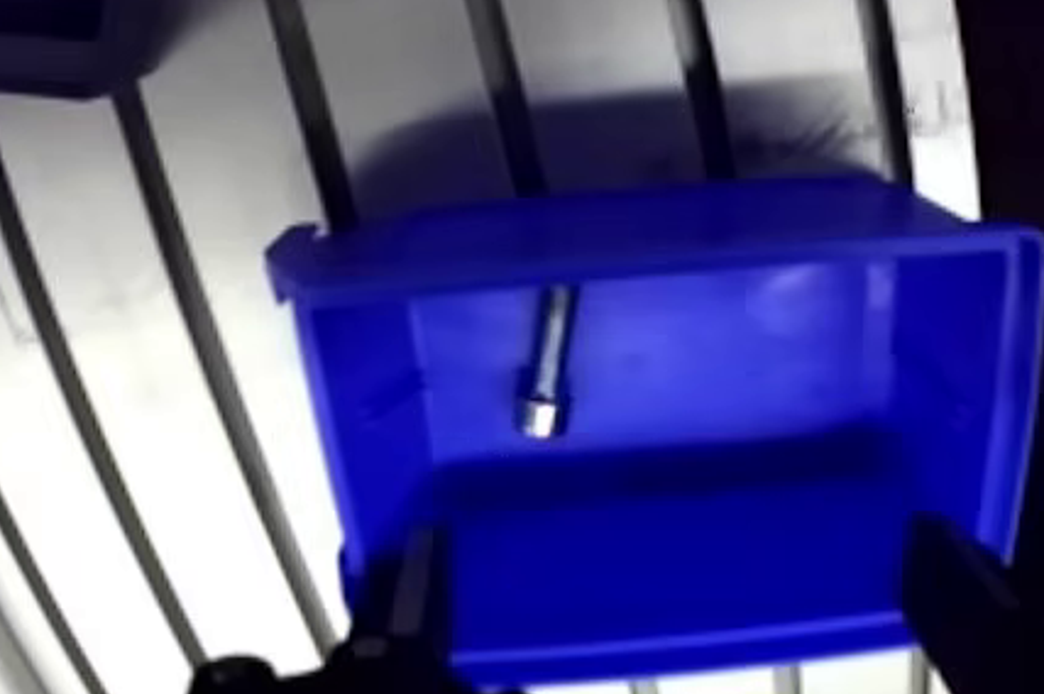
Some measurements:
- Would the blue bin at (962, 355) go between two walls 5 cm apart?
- No.
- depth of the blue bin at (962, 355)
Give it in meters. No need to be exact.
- 0.21 m.
